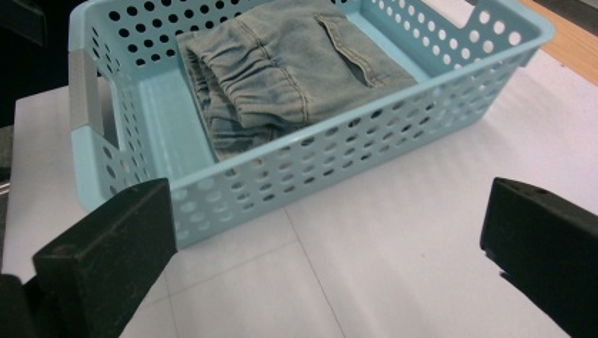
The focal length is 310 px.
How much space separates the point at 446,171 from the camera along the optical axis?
0.237 metres

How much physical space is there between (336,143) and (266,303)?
10.8 cm

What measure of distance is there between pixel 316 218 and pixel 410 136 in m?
0.090

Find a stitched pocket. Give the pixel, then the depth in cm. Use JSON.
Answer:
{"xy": [348, 47], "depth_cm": 26.3}

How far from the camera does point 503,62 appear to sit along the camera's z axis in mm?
195

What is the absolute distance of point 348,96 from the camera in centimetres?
21.1

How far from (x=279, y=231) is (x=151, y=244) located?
5.74 inches

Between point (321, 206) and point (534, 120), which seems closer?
point (321, 206)

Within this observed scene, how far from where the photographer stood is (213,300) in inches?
7.72

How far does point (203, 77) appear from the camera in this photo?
0.273 metres

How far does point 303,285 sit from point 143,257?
0.465 feet

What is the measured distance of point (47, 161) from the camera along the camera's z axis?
0.266 meters

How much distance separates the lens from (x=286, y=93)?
0.661ft

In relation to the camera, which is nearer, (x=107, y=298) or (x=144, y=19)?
(x=107, y=298)

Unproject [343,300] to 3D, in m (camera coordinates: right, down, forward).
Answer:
(0.027, 0.081, 0.192)

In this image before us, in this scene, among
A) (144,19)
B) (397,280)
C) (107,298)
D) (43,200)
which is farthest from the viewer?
(144,19)

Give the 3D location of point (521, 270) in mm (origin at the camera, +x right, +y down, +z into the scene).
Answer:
(56, 25, 78)

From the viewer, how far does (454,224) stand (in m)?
0.214
